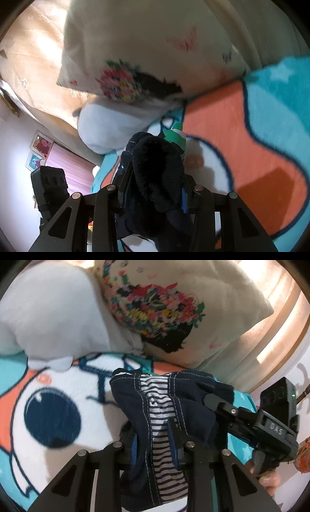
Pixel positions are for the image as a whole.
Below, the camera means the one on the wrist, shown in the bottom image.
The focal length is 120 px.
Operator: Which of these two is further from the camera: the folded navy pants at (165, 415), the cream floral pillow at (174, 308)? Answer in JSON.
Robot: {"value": "cream floral pillow"}
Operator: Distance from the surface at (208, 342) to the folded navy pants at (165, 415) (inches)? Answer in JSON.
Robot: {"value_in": 7.1}
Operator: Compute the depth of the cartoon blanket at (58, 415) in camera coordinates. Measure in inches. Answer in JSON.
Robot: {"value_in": 4.9}
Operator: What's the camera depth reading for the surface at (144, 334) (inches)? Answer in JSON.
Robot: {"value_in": 8.3}
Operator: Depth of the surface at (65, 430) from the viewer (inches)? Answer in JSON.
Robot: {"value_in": 4.7}
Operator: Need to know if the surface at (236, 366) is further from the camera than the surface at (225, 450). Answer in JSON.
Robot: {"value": true}
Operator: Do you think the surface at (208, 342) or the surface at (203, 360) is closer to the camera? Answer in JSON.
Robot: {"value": "surface at (208, 342)"}
